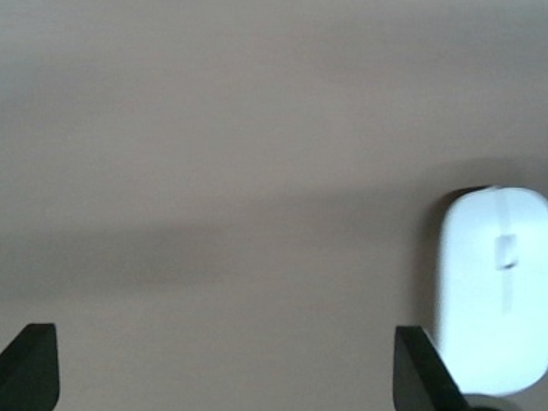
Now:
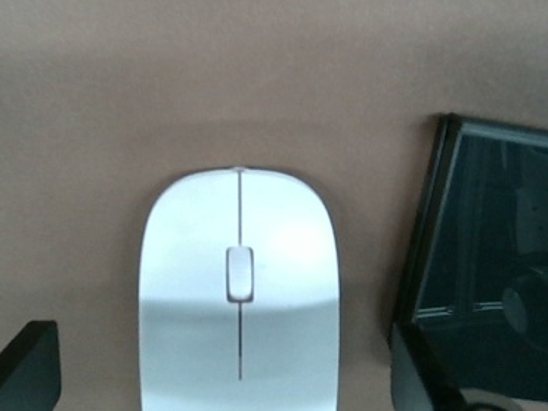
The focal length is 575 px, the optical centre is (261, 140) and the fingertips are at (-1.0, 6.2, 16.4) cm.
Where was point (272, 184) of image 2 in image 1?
[521, 196]
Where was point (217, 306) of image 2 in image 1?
[491, 271]
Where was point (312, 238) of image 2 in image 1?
[545, 230]
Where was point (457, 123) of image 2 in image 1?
out of view
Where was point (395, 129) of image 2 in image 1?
out of view
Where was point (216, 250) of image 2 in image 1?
[491, 237]
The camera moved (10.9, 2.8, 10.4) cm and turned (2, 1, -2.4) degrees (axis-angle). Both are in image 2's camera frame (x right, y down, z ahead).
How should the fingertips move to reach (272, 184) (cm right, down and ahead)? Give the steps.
Same point in image 1: (521, 196)
Lens distortion: small
With the camera's turn undone = (521, 196) rotated by (-2, -1, 2.4) degrees = (507, 226)
Disparity in x = 507 − 272 = 235 px
Pixels from centre = 507 − 261 = 246 px
Depth = (focal length × move right − pixels from centre × move ahead) ÷ disparity = (575 × 10.9 − 246 × 10.4) ÷ 235 = (6267.5 − 2558.4) ÷ 235 = 3709.1 ÷ 235 = 15.8 cm
Right of the camera = (x − centre x) × depth ÷ focal length = (272 − 261) × 15.8 ÷ 575 = 0.3 cm
Down from the camera = (y − centre y) × depth ÷ focal length = (184 − 140) × 15.8 ÷ 575 = 1.2 cm
Offset = (right, down, depth) − fingertips = (0.3, 1.2, 15.8) − (-1.0, 6.2, 16.4) = (1.3, -5.0, -0.6) cm
Between the fingers? no
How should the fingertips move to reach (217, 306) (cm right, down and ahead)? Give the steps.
Same point in image 1: (491, 271)
Lens distortion: small
With the camera's turn undone = (491, 271) rotated by (-2, -1, 2.4) degrees = (475, 301)
Disparity in x = 475 − 217 = 258 px
Pixels from centre = 475 − 261 = 214 px
Depth = (focal length × move right − pixels from centre × move ahead) ÷ disparity = (575 × 10.9 − 214 × 10.4) ÷ 258 = (6267.5 − 2225.6) ÷ 258 = 4041.9 ÷ 258 = 15.7 cm
Right of the camera = (x − centre x) × depth ÷ focal length = (217 − 261) × 15.7 ÷ 575 = -1.2 cm
Down from the camera = (y − centre y) × depth ÷ focal length = (306 − 140) × 15.7 ÷ 575 = 4.5 cm
Offset = (right, down, depth) − fingertips = (-1.2, 4.5, 15.7) − (-1.0, 6.2, 16.4) = (-0.2, -1.7, -0.7) cm
Between the fingers? maybe
